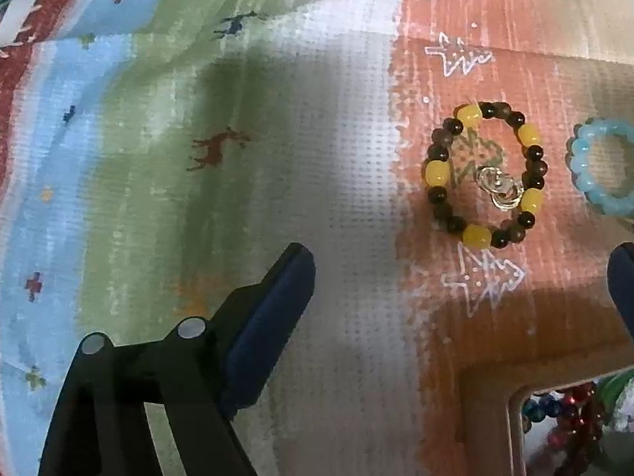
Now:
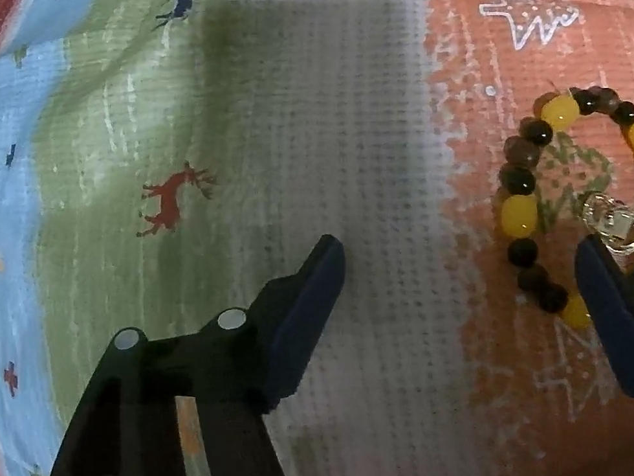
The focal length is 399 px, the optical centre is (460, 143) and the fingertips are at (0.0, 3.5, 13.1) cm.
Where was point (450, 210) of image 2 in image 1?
[395, 167]
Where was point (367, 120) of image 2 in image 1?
[350, 110]
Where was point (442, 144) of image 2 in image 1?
[393, 128]
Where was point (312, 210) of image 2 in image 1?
[311, 160]
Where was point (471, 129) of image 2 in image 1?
[412, 121]
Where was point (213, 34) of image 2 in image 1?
[254, 48]
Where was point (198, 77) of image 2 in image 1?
[241, 75]
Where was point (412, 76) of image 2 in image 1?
[378, 88]
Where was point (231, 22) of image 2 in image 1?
[266, 43]
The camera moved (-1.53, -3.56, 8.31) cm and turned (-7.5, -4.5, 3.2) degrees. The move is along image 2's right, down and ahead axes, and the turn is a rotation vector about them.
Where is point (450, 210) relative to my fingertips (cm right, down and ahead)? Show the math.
In image 1: (395, 167)
Lens distortion: small
Without the rotation = (395, 167) rotated by (7.5, 4.5, -3.2) degrees = (427, 117)
Shift in y = 117 - 210 = -93 px
Pixels from centre = 117 - 143 = -26 px
Depth = (focal length · move down - pixels from centre · move ahead) / shift = (399 · (-3.56) - (-26) · 8.31) / (-93) = (-1420.44 - (-216.06)) / (-93) = -1204.38 / (-93) = 13.0 cm
Right of the camera = (x - centre x) · depth / focal length = (450 - 460) · 13.0 / 399 = -0.3 cm
Down from the camera = (y - centre y) · depth / focal length = (210 - 143) · 13.0 / 399 = 2.2 cm
Offset = (right, down, depth) - fingertips = (-0.3, 2.2, 13.0) - (0.0, 3.5, 13.1) = (-0.3, -1.3, -0.1) cm
Would closing now pinch that exact spot? maybe
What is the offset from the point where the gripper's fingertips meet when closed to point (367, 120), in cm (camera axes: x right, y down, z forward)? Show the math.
In image 1: (350, 110)
Lens distortion: small
Without the rotation = (350, 110) rotated by (7.5, 4.5, -3.2) degrees = (378, 63)
Shift in y = 63 - 120 = -57 px
Pixels from centre = 63 - 143 = -80 px
Depth = (focal length · move down - pixels from centre · move ahead) / shift = (399 · (-3.56) - (-80) · 8.31) / (-57) = (-1420.44 - (-664.8)) / (-57) = -755.64 / (-57) = 13.3 cm
Right of the camera = (x - centre x) · depth / focal length = (367 - 460) · 13.3 / 399 = -3.1 cm
Down from the camera = (y - centre y) · depth / focal length = (120 - 143) · 13.3 / 399 = -0.8 cm
Offset = (right, down, depth) - fingertips = (-3.1, -0.8, 13.3) - (0.0, 3.5, 13.1) = (-3.1, -4.3, 0.2) cm
Would closing now pinch that exact spot? no
